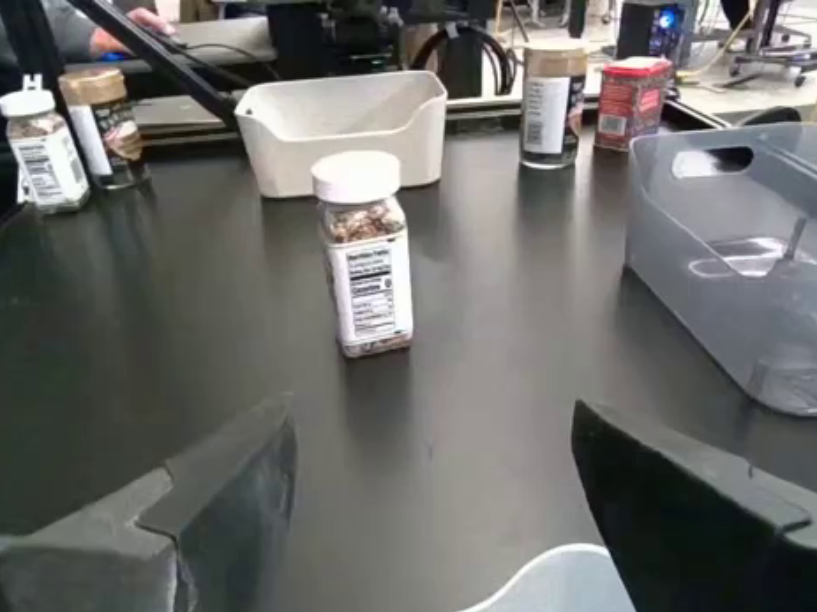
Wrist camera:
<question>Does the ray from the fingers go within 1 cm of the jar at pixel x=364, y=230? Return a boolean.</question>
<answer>false</answer>
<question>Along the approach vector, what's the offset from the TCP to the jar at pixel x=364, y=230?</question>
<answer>The jar at pixel x=364, y=230 is 0.199 m ahead.</answer>
